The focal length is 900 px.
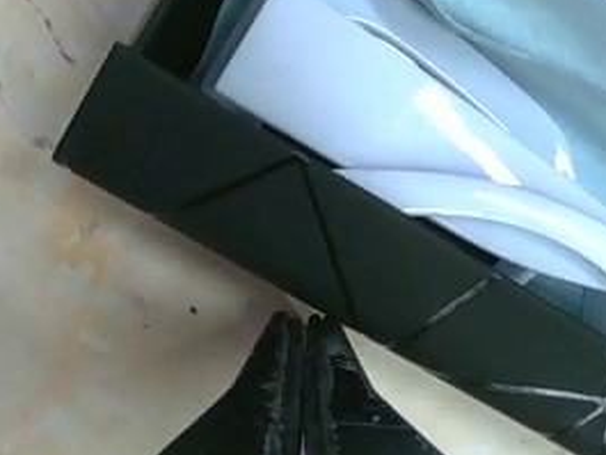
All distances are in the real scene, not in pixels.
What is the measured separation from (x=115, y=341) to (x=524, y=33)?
3.22 inches

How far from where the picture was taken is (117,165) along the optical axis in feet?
0.375

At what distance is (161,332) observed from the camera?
0.485 feet

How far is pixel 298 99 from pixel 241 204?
0.054 feet

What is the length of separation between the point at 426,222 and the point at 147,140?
4.1 centimetres

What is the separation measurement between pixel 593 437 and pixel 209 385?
0.062 metres

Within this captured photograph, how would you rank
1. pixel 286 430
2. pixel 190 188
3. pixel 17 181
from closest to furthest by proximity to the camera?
pixel 286 430, pixel 190 188, pixel 17 181

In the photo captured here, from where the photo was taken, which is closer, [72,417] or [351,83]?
[351,83]

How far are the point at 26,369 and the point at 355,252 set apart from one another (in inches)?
2.32

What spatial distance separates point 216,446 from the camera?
0.091m

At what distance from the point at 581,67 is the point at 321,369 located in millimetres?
65

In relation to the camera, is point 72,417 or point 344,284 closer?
point 344,284

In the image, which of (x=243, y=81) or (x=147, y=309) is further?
(x=147, y=309)

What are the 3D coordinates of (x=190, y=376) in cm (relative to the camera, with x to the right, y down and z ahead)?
(-1.9, 2.5, 15.0)

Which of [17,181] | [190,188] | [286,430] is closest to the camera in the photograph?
[286,430]

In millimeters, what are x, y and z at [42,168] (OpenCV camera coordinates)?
(-41, -9, 141)

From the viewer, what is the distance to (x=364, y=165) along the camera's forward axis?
0.408ft

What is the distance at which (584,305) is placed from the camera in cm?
13.8

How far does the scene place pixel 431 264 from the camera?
125 millimetres

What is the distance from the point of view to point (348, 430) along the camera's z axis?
96 millimetres

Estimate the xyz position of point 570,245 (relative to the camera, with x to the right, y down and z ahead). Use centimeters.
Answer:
(3.9, 0.3, 13.0)

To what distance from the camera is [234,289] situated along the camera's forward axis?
15.0 centimetres

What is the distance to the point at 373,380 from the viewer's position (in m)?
0.157
